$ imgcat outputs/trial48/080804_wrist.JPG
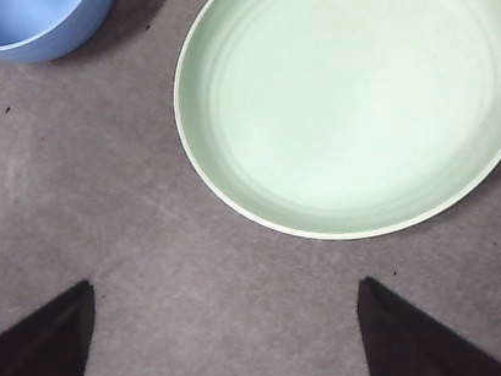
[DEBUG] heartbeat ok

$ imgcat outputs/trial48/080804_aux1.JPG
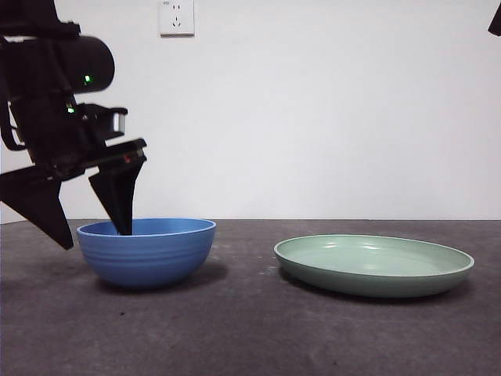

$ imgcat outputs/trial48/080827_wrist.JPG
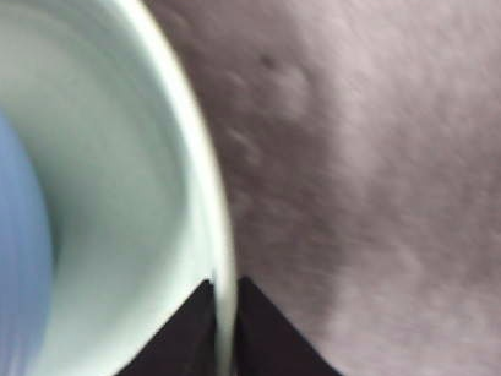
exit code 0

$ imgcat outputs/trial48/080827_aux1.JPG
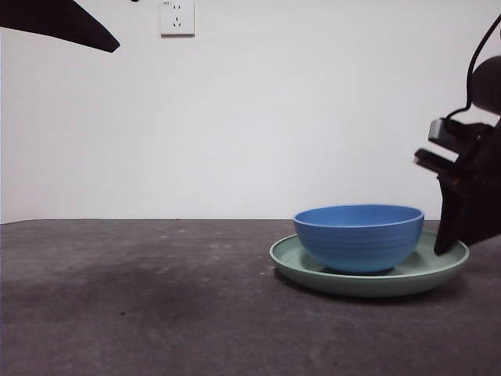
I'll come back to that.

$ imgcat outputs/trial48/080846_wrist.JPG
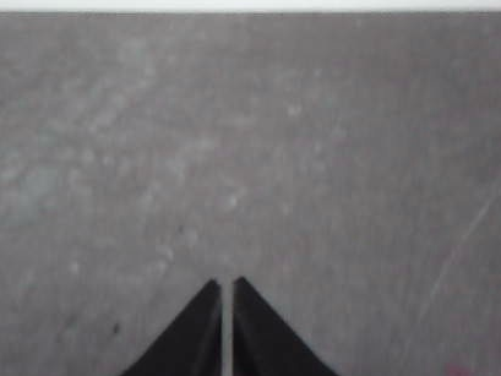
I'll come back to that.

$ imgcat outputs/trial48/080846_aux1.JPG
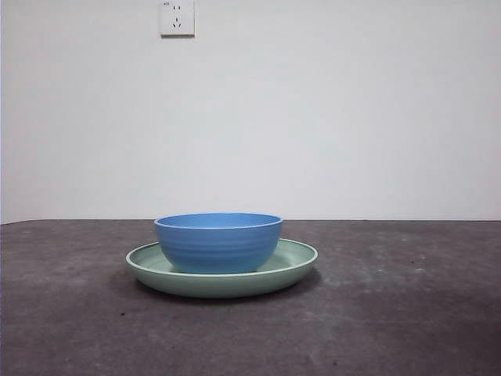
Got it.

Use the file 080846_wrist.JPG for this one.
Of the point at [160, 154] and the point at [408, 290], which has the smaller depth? the point at [408, 290]
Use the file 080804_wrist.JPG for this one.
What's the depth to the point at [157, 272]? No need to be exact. 34cm
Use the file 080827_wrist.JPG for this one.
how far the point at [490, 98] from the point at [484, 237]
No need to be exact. 3cm
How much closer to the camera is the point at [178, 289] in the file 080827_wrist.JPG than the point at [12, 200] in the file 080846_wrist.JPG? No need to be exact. 24cm
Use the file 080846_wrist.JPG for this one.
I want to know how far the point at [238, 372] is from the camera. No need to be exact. 11cm
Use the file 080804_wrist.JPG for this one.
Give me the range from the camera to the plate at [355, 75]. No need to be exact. 34cm
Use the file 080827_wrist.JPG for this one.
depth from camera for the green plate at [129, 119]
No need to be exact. 13cm
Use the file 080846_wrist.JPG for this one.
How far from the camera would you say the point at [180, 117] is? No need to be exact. 46cm
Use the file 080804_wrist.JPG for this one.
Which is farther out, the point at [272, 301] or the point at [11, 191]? the point at [11, 191]
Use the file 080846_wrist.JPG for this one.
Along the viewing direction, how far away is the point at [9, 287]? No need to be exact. 30cm
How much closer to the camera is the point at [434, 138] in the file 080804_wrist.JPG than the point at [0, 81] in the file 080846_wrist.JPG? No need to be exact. 23cm
